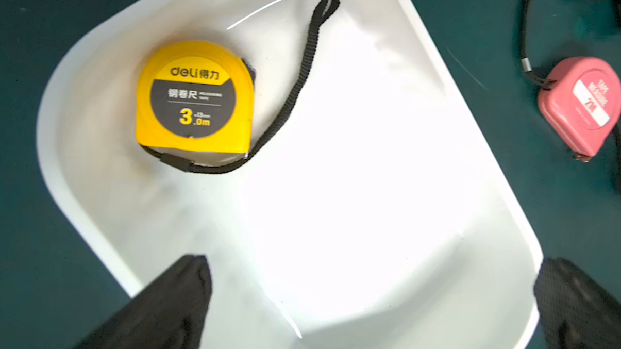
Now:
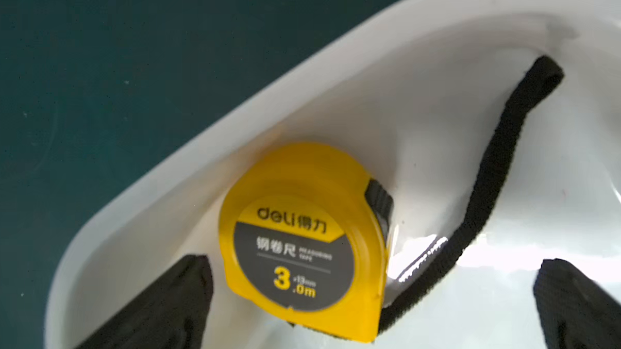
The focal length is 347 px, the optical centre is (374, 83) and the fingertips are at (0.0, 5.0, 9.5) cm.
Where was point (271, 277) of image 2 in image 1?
[178, 116]
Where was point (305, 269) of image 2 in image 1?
[203, 106]
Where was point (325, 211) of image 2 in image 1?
[218, 64]
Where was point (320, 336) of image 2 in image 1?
[204, 178]
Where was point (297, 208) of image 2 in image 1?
[199, 64]
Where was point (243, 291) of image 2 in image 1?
[153, 137]
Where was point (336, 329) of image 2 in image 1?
[223, 147]
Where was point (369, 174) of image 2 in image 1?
[240, 56]
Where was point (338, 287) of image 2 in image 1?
[225, 115]
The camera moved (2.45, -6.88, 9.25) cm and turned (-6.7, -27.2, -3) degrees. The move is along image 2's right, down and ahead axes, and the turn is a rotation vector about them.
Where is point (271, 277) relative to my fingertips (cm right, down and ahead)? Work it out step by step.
Match in image 1: (178, 116)
Lens distortion: small
Without the rotation = (178, 116) rotated by (6.7, 27.2, 3) degrees = (360, 68)
Parallax in y = 68 - 277 = -209 px
Pixels from centre = 68 - 83 = -15 px
Depth = (focal length · move down - pixels from centre · move ahead) / parallax = (347 · (-6.88) - (-15) · 9.25) / (-209) = (-2387.36 - (-138.75)) / (-209) = -2248.61 / (-209) = 10.8 cm
Right of the camera ≈ -3.2 cm
Down from the camera ≈ 5.7 cm
Offset = (right, down, depth) - fingertips = (-3.2, 5.7, 10.8) - (0.0, 5.0, 9.5) = (-3.2, 0.7, 1.3) cm
Is that point where the fingertips would close? maybe
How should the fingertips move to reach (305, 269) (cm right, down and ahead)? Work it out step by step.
Match in image 1: (203, 106)
Lens distortion: small
Without the rotation = (203, 106) rotated by (6.7, 27.2, 3) degrees = (380, 60)
Parallax in y = 60 - 269 = -209 px
Pixels from centre = 60 - 83 = -23 px
Depth = (focal length · move down - pixels from centre · move ahead) / parallax = (347 · (-6.88) - (-23) · 9.25) / (-209) = (-2387.36 - (-212.75)) / (-209) = -2174.61 / (-209) = 10.4 cm
Right of the camera ≈ -2.1 cm
Down from the camera ≈ 5.2 cm
Offset = (right, down, depth) - fingertips = (-2.1, 5.2, 10.4) - (0.0, 5.0, 9.5) = (-2.1, 0.2, 0.9) cm
Is that point where the fingertips would close? maybe
